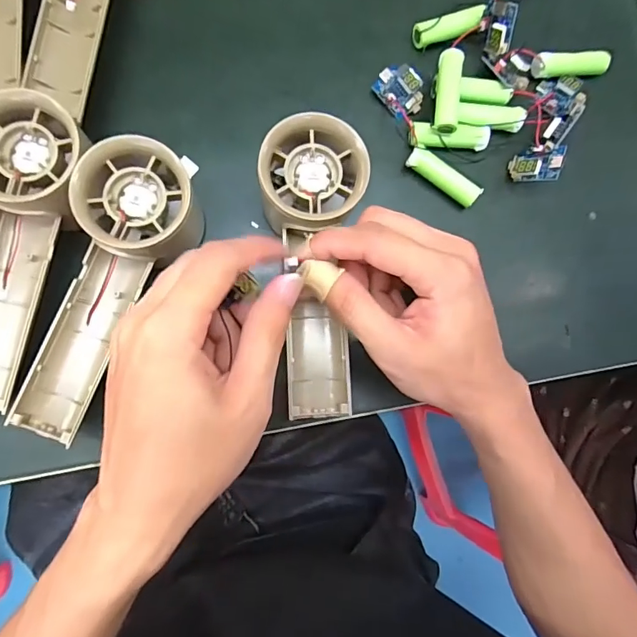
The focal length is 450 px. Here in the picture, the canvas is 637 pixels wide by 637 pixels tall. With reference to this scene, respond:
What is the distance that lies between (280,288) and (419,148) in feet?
0.49

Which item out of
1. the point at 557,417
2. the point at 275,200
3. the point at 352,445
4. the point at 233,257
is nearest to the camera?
the point at 233,257

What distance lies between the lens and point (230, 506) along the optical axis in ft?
1.36

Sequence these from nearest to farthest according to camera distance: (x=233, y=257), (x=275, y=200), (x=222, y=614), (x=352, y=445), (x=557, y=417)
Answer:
(x=233, y=257), (x=275, y=200), (x=222, y=614), (x=352, y=445), (x=557, y=417)

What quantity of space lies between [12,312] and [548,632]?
382 millimetres

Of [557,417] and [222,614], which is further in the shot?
[557,417]

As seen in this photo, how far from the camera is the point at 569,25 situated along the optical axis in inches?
12.45

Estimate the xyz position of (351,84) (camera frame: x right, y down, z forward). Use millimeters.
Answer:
(22, -156, 303)

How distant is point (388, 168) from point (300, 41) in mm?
106

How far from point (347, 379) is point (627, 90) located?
0.924ft

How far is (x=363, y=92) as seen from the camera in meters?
0.30

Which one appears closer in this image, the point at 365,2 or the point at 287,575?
the point at 365,2

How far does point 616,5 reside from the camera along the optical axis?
325 millimetres

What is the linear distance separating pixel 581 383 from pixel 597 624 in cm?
27.4

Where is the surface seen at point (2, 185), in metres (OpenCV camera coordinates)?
(-0.156, -0.066, 0.225)

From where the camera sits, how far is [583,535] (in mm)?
270

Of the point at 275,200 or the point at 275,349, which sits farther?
the point at 275,200

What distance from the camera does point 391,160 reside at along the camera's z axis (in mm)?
298

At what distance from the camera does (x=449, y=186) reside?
28.5 cm

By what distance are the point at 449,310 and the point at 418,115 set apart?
15.7cm

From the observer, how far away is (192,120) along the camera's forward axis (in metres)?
0.29

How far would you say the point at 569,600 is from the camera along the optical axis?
278 mm

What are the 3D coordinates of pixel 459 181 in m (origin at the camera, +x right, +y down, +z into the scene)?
(0.088, -0.085, 0.282)
